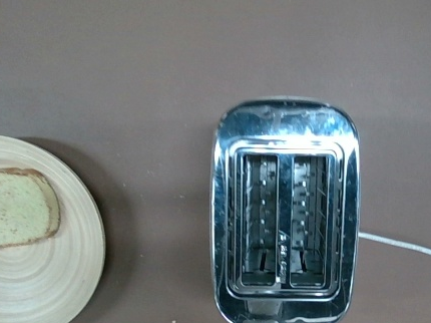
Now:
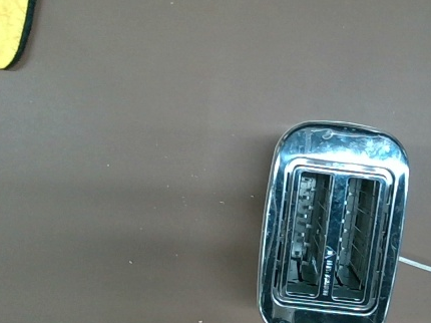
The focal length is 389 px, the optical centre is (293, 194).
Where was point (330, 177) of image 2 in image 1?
[276, 157]
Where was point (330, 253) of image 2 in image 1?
[283, 238]
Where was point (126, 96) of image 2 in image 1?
[70, 96]
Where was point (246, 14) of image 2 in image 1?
out of view
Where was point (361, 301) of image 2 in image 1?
[322, 285]
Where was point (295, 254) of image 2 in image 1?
[258, 242]
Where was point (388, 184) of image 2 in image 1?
[338, 158]
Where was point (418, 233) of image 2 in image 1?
[390, 209]
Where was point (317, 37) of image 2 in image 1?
[263, 13]
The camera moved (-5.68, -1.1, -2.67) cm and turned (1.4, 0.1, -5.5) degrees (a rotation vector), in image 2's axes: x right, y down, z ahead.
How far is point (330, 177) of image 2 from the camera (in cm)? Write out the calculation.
Match in image 1: (276, 157)
Lens distortion: small
Corrected for the turn = (276, 157) rotated by (-1.4, -0.1, 5.5) degrees = (279, 165)
Disparity in x = 279 - 330 = -51 px
Pixels from centre = 279 - 293 = -14 px
Depth = (focal length · move right - pixels from centre · move ahead) / disparity = (389 · (-5.68) - (-14) · (-2.67)) / (-51) = (-2209.52 - 37.38) / (-51) = -2246.9 / (-51) = 44.1 cm
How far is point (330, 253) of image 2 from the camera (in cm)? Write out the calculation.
Match in image 1: (283, 238)
Lens distortion: small
Corrected for the turn = (283, 238) rotated by (-1.4, -0.1, 5.5) degrees = (278, 246)
Disparity in x = 278 - 330 = -52 px
Pixels from centre = 278 - 293 = -15 px
Depth = (focal length · move right - pixels from centre · move ahead) / disparity = (389 · (-5.68) - (-15) · (-2.67)) / (-52) = (-2209.52 - 40.05) / (-52) = -2249.57 / (-52) = 43.3 cm
